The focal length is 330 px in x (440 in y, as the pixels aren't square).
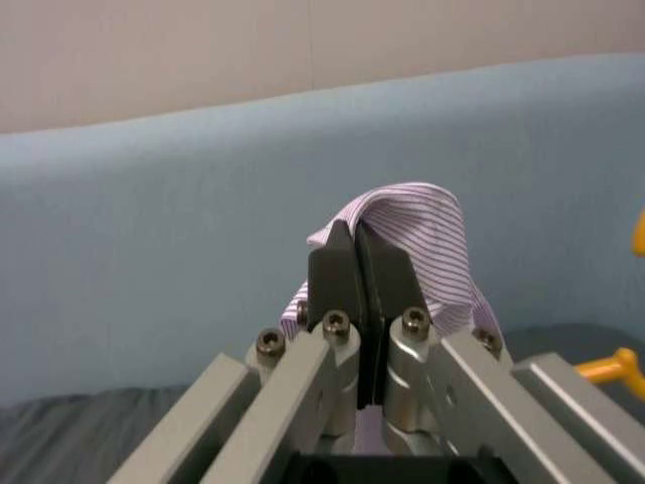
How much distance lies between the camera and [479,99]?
0.533 meters

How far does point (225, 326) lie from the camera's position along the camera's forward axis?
62.8 centimetres

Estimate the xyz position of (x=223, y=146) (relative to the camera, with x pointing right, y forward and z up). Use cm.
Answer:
(-15.6, 52.9, 11.8)

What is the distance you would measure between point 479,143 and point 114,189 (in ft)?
1.988

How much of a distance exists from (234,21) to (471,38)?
430 mm

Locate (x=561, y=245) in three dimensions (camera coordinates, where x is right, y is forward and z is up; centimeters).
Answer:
(46.7, 62.5, -0.2)

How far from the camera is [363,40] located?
597mm

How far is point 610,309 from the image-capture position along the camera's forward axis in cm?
67.9

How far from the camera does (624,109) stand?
54.0 centimetres

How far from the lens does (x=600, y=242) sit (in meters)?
0.626

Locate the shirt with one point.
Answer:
(413, 227)

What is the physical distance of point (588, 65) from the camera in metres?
0.534

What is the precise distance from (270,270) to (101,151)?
308 mm

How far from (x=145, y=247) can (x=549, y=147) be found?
71.0 centimetres

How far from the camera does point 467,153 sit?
0.552m
